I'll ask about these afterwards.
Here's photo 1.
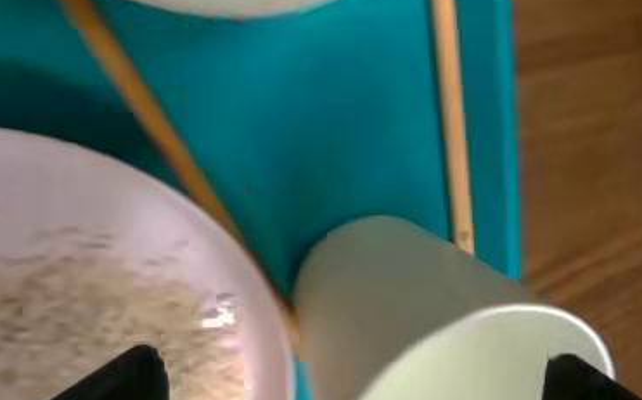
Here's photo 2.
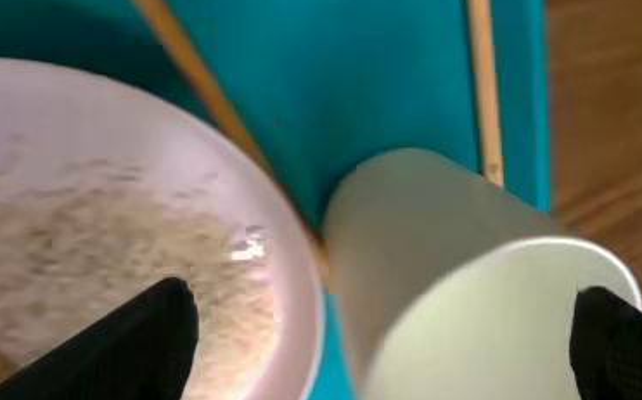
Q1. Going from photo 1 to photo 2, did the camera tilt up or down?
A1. down

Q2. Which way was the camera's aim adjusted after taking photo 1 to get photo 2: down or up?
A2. down

